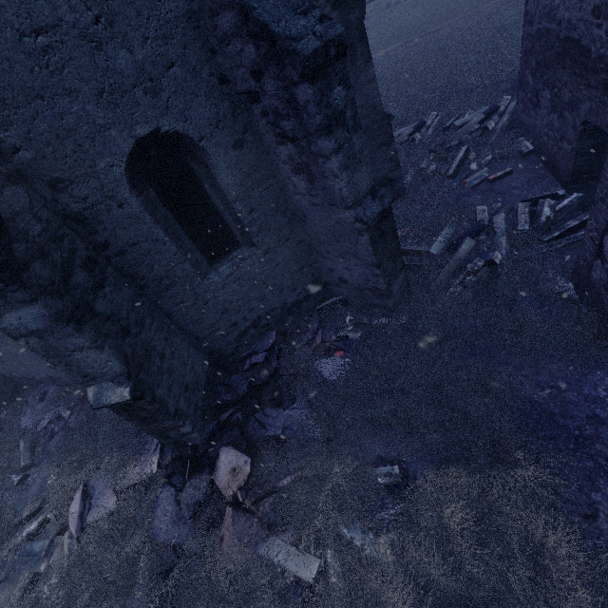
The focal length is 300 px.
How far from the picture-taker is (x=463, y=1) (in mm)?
19656

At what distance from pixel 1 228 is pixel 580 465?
6.25 m

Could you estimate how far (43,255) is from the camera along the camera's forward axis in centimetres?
303

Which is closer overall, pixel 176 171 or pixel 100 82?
pixel 100 82

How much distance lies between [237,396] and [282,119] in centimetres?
384

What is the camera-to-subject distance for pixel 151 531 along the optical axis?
161 inches

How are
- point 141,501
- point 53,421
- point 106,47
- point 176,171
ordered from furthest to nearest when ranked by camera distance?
point 53,421
point 141,501
point 176,171
point 106,47

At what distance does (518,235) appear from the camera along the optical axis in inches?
207

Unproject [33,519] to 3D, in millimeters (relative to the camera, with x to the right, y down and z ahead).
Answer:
(-4681, 3727, 5266)

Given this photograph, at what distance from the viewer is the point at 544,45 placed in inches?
234

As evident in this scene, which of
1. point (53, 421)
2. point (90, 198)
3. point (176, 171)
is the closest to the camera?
point (90, 198)

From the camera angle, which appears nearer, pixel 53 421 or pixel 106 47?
pixel 106 47

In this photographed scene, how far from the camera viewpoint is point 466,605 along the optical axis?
2.86 m

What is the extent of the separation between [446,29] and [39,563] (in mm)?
26688

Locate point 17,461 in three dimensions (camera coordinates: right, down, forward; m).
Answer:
(-5.91, 3.24, 6.27)

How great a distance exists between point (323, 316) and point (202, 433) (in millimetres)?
2853

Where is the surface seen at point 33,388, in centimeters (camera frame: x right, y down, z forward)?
(-700, 218, 787)

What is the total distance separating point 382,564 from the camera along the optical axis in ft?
10.5

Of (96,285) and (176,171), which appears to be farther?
(176,171)

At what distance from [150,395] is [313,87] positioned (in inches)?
155

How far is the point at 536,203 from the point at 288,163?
515 cm

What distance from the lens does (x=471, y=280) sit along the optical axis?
4.97 m

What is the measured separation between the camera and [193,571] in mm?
3846
